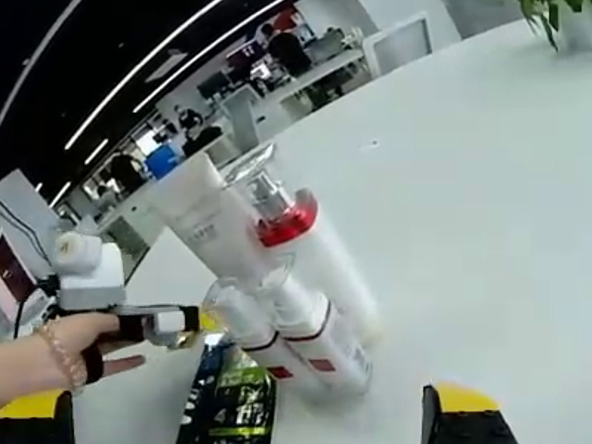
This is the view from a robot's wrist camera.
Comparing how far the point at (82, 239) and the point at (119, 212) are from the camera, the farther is the point at (119, 212).
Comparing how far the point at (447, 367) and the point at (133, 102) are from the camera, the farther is the point at (133, 102).
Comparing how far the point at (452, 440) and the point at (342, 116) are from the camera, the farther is the point at (342, 116).
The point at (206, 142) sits 103.9 inches from the camera.
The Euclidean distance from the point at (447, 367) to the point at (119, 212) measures 133.2 inches.
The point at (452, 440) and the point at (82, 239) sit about 12.0 inches from each other.
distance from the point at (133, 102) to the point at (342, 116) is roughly 210.7 inches
